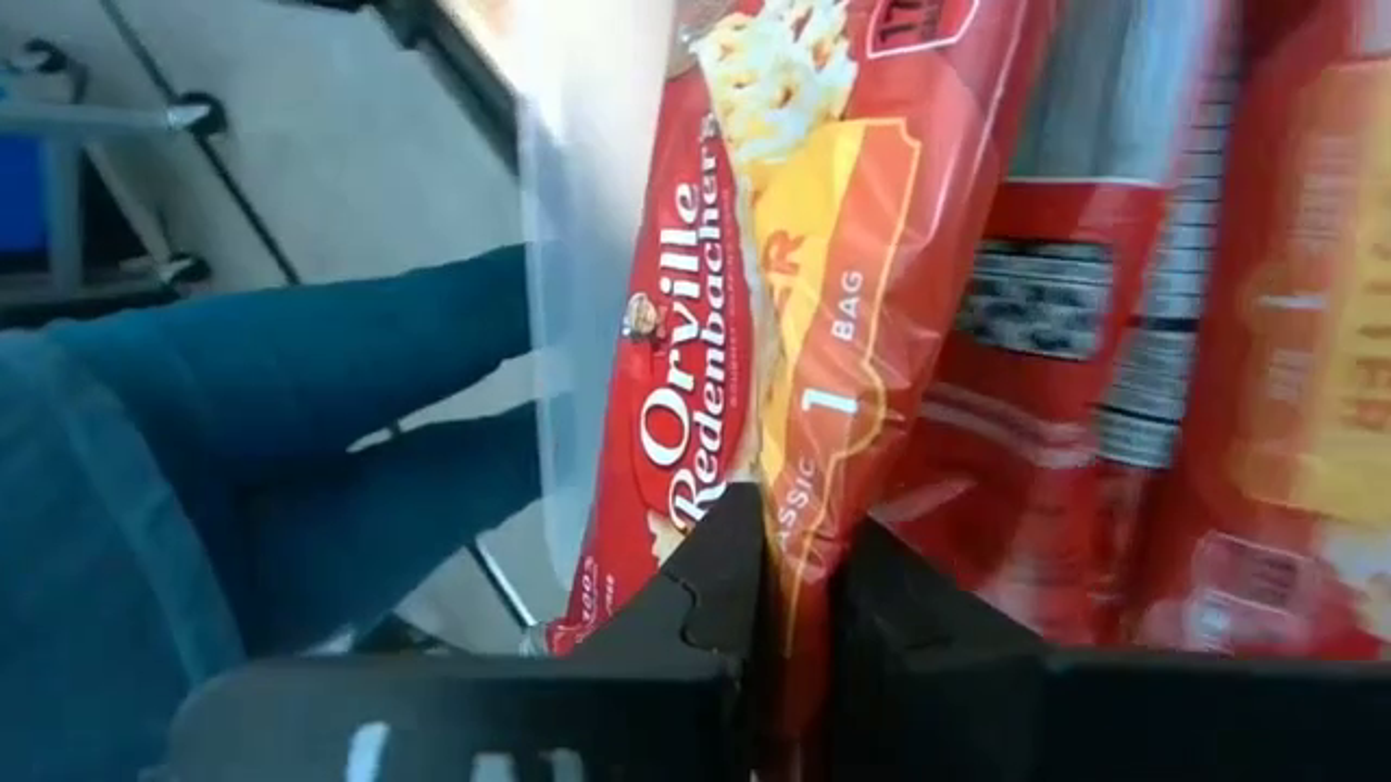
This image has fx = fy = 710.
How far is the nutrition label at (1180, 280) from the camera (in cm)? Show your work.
Physical span ≈ 5.7 cm
Edge pixels: (1126, 464), (1232, 110)
Span in the image = √((1232 - 1126)² + (464 - 110)²) = 370 px
Depth = focal length × physical span / span in the image = 710 × 5.7 / 370 = 10.9 cm
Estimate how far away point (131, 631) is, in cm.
46.5
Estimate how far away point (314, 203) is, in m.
1.847
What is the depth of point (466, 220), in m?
1.490
